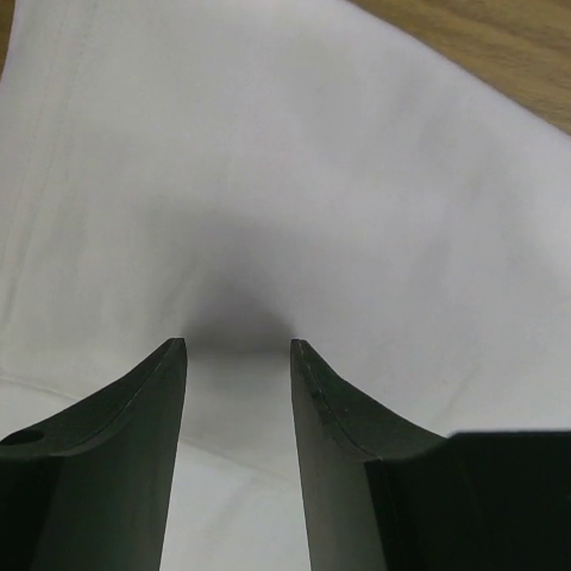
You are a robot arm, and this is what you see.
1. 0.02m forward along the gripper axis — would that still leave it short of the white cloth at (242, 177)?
yes
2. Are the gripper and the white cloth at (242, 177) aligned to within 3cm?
no
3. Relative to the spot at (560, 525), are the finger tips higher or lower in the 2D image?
higher
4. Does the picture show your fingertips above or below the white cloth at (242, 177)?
below
